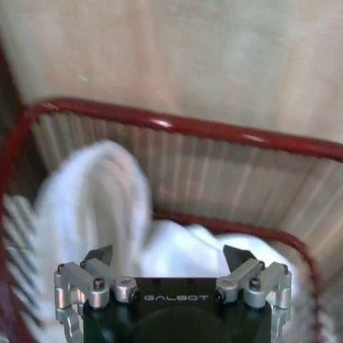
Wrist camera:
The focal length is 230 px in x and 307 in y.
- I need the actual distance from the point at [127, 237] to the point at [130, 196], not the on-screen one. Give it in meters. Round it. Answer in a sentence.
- The real-world distance between the point at [127, 237] and the point at [130, 196] is approximately 0.04 m.
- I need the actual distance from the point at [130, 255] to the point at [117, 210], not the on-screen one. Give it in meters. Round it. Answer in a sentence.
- The real-world distance between the point at [130, 255] and the point at [117, 210] is approximately 0.05 m.
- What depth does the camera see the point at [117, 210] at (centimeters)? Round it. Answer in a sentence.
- The point at [117, 210] appears at a camera distance of 29 cm.
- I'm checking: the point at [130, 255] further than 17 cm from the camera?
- yep
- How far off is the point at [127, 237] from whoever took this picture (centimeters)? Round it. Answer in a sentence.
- In camera coordinates, the point at [127, 237] has a depth of 30 cm.
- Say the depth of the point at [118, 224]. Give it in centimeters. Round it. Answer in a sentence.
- The camera is separated from the point at [118, 224] by 30 cm.
